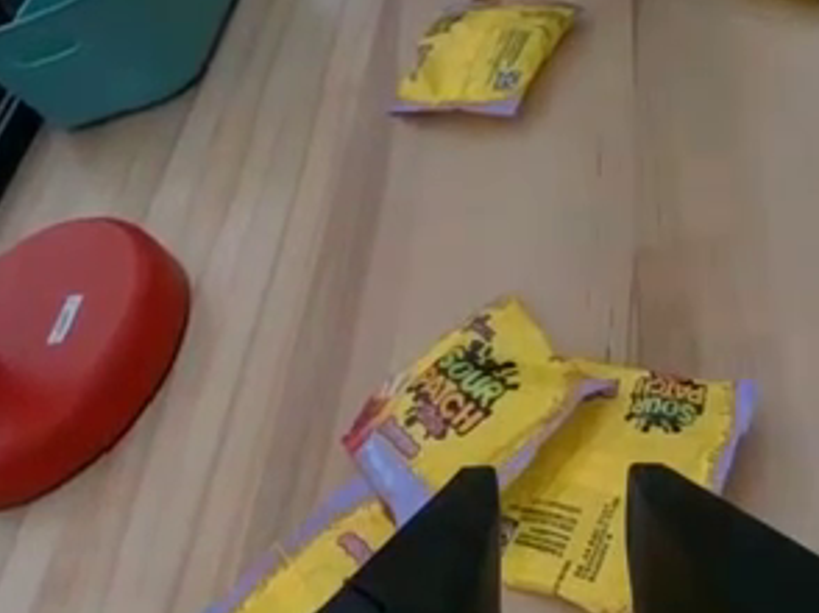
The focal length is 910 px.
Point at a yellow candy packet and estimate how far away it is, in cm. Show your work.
Position in the image: (675, 419)
Edges: (555, 595), (675, 378)
Span in the image = √((675 - 555)² + (595 - 378)²) = 248 px
Physical span ≈ 7.3 cm
Depth = focal length · physical span / span in the image = 910 · 7.3 / 248 = 26.8 cm
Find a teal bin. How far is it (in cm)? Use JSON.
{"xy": [101, 51], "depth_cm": 49.5}
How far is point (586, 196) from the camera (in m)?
0.348
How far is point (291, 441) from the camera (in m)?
0.334
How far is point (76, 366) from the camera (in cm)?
36.9
